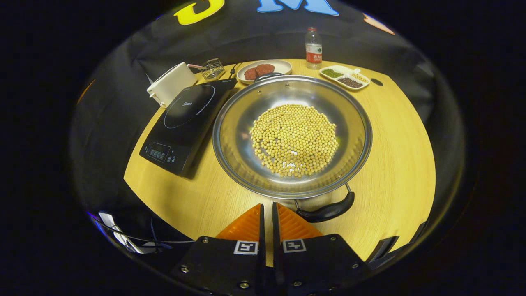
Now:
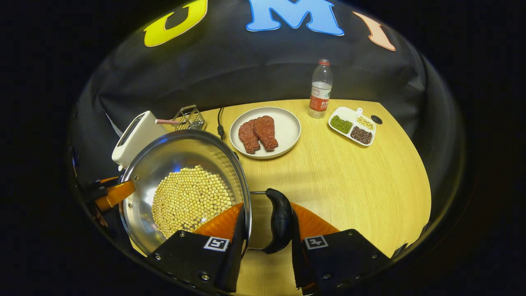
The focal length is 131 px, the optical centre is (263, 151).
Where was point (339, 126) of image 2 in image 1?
[329, 74]
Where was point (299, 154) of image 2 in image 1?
hidden
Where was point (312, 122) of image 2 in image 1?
[307, 70]
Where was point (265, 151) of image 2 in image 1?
hidden
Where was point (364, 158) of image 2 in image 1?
hidden
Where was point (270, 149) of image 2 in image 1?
hidden
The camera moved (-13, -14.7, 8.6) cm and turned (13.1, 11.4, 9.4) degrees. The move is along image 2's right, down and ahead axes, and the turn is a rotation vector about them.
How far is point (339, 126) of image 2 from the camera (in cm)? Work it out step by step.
Same point in image 1: (329, 74)
Lens distortion: too large to triangulate
Depth ≈ 35.5 cm
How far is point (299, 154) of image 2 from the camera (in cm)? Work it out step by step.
Same point in image 1: hidden, so can't triangulate
Depth ≈ 33.3 cm
